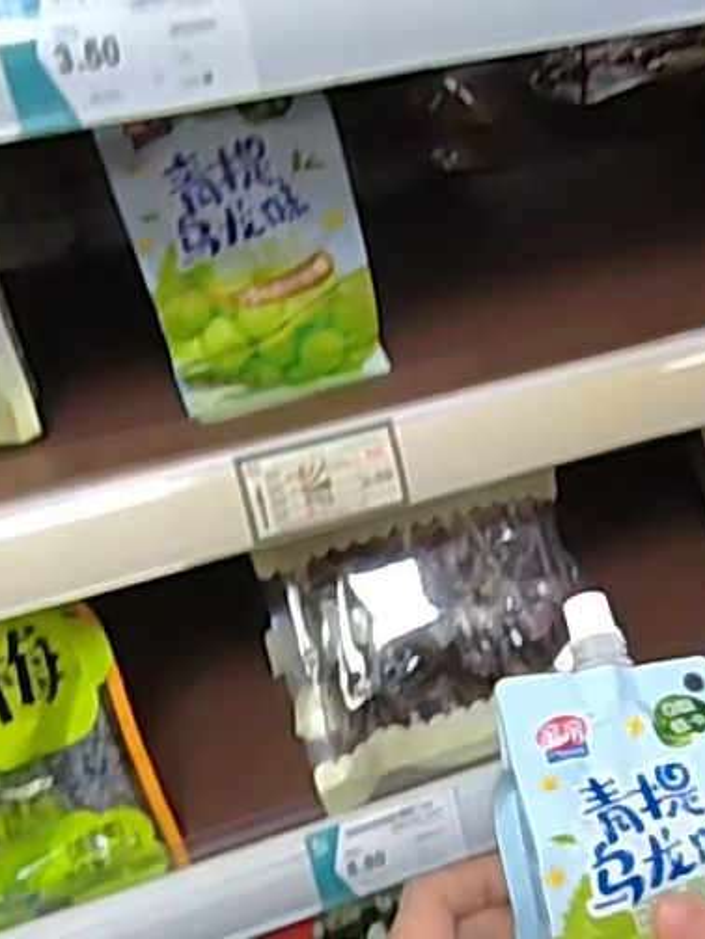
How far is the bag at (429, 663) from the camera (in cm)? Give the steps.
Endpoints: (273, 674), (583, 580)
Actual span ≈ 15.2 cm
Span in the image = sqrt((583 - 273)^2 + (674 - 580)^2) = 324 px
Focal length ≈ 1120 px
Depth = focal length * actual span / span in the image = 1120 * 15.2 / 324 = 52.5 cm
